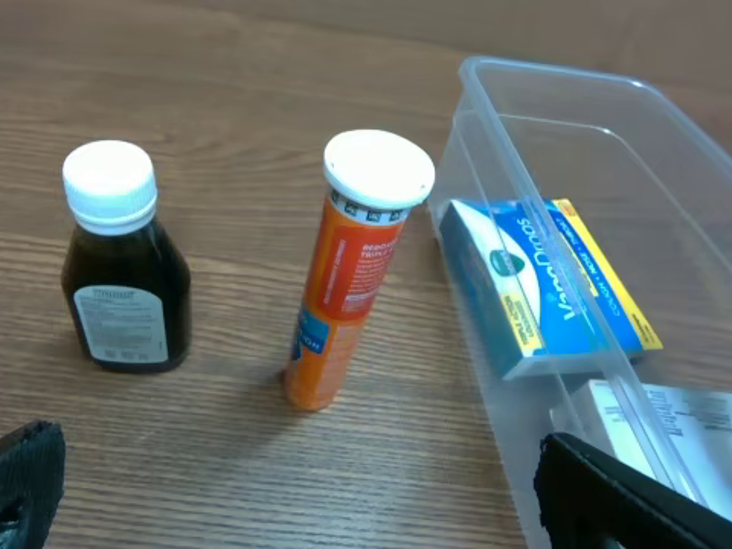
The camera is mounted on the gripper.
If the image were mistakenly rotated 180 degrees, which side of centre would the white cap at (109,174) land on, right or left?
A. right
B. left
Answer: A
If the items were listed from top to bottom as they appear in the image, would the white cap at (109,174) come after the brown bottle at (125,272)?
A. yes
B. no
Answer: B
